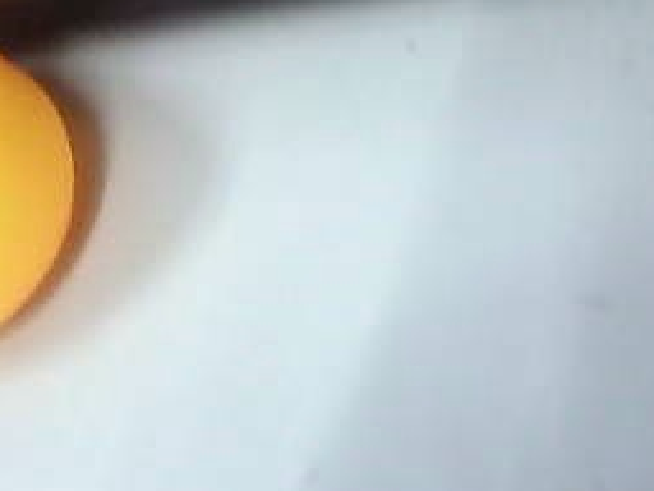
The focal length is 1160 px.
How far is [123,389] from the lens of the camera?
0.154m

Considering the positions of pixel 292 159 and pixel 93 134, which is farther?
pixel 93 134

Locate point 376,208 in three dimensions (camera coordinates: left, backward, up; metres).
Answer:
(-0.006, -0.142, 0.005)

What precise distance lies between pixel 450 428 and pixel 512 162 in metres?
0.032

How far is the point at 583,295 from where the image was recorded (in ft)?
0.403

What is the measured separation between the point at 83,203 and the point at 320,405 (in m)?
0.053

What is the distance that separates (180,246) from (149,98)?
0.025 m

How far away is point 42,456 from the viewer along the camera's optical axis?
0.158 metres

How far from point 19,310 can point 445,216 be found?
67 mm

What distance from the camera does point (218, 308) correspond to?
150mm

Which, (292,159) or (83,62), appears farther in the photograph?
(83,62)

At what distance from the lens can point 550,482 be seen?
118 millimetres

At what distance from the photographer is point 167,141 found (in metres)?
0.165

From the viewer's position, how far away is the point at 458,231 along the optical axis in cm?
13.4

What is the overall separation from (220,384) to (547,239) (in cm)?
4.5

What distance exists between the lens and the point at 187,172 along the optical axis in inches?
6.34

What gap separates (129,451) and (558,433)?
0.058 m

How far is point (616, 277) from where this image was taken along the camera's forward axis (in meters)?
0.121

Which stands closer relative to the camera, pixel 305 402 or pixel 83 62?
pixel 305 402

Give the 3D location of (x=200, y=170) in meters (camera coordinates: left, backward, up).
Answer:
(0.017, -0.160, 0.010)

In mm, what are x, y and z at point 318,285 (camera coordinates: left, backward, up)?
(1, -143, -5)
